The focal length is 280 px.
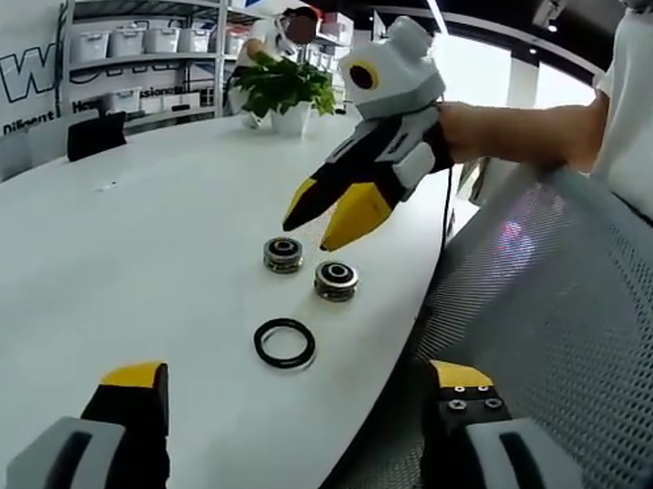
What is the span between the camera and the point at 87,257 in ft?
0.806

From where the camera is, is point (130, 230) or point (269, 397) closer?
point (269, 397)

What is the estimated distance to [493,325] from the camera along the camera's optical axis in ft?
0.723

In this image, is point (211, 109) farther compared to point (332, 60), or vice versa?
point (332, 60)

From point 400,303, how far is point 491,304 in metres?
0.096

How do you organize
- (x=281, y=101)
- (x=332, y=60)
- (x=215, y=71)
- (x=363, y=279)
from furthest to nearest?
(x=332, y=60)
(x=215, y=71)
(x=281, y=101)
(x=363, y=279)

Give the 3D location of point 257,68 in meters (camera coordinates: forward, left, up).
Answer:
(0.809, 0.231, 0.618)

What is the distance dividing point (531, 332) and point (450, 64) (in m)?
6.134

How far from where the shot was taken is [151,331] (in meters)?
0.191

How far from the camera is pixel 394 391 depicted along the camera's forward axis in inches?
7.41

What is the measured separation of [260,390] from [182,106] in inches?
108.45

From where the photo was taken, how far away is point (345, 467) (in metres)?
0.134

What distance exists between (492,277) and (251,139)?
0.793m

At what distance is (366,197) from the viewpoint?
0.552 ft

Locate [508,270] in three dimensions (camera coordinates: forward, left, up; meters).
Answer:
(0.243, -0.190, -0.028)

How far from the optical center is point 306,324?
0.755 ft

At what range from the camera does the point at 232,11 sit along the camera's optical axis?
1.921 m
